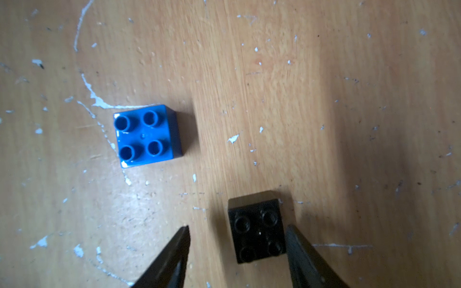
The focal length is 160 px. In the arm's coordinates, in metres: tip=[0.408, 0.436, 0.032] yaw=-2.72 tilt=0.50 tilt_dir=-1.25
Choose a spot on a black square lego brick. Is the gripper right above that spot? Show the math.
Black square lego brick: at (257, 232)
Spot straight below the gripper: (234, 234)
Gap right in the image ≈ 0.015 m
Gap up in the image ≈ 0.001 m
Image right, in the arm's axes = (cos(yaw), sin(yaw)) = (cos(-2.72), sin(-2.72)) = (-0.912, -0.409)
Image up, in the arm's axes = (-sin(yaw), cos(yaw)) = (0.409, -0.912)
Move = gap right × image right + gap up × image up = 0.015 × (-0.912, -0.409) + 0.001 × (0.409, -0.912) = (-0.013, -0.007) m
New position = tip + move = (0.408, 0.436) + (-0.013, -0.007) = (0.395, 0.429) m
Distance to move = √((-0.013)² + (-0.007)²) = 0.015 m
Lined up (within 0.02 m)? 0.015 < 0.02, so yes
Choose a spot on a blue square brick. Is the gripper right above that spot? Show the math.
Blue square brick: at (147, 136)
Spot straight below the gripper: (234, 234)
Gap right in the image ≈ -0.052 m
Gap up in the image ≈ 0.054 m
Image right, in the arm's axes = (cos(yaw), sin(yaw)) = (cos(-2.72), sin(-2.72)) = (-0.912, -0.409)
Image up, in the arm's axes = (-sin(yaw), cos(yaw)) = (0.409, -0.912)
Move = gap right × image right + gap up × image up = -0.052 × (-0.912, -0.409) + 0.054 × (0.409, -0.912) = (0.070, -0.028) m
New position = tip + move = (0.408, 0.436) + (0.070, -0.028) = (0.478, 0.408) m
Distance to move = √(0.070² + (-0.028)²) = 0.075 m
Lined up (within 0.02 m)? 0.075 ≥ 0.02, so no
